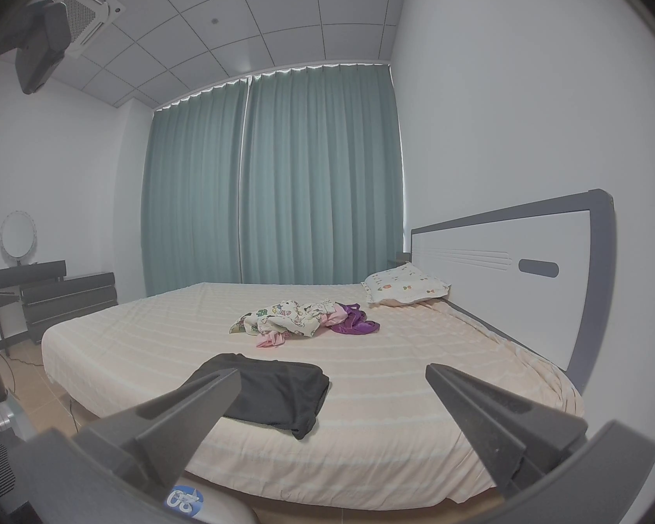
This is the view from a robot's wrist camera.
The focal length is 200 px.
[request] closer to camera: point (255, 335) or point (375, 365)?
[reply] Between point (255, 335) and point (375, 365), the one that comes first in depth is point (375, 365).
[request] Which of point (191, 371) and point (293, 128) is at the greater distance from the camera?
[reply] Between point (191, 371) and point (293, 128), the one lying at greater depth is point (293, 128).
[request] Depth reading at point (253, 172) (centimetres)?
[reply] From the viewpoint of this photo, point (253, 172) is 200cm away.
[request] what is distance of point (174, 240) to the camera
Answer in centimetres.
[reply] Point (174, 240) sits 213cm from the camera.
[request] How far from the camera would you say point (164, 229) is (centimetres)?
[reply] From the lens, point (164, 229) is about 213cm away.
